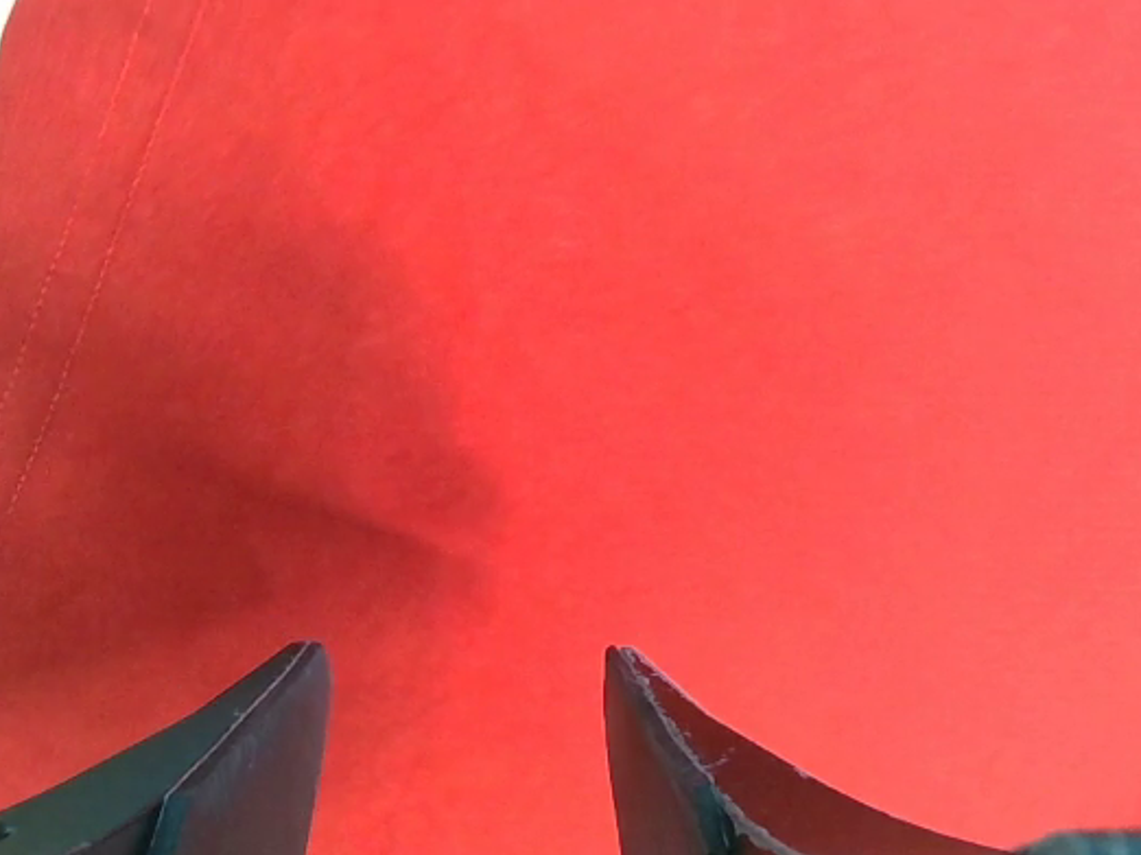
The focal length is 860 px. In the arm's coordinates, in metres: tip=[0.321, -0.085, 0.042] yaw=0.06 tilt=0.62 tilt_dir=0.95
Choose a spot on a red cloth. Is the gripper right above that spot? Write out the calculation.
Red cloth: pixel (468, 340)
Spot straight below the gripper: (400, 583)
Offset right in the image ≈ 0.015 m
Offset up in the image ≈ 0.049 m
Image right, in the arm's axes = (cos(yaw), sin(yaw)) = (cos(0.06), sin(0.06)) = (0.998, 0.060)
Image up, in the arm's axes = (-sin(yaw), cos(yaw)) = (-0.060, 0.998)
Move = offset right × image right + offset up × image up = 0.015 × (0.998, 0.060) + 0.049 × (-0.060, 0.998) = (0.012, 0.050) m
New position = tip + move = (0.321, -0.085) + (0.012, 0.050) = (0.333, -0.035) m
Distance to move = √(0.012² + 0.050²) = 0.051 m
Lined up (within 0.02 m)? 0.051 ≥ 0.02, so no
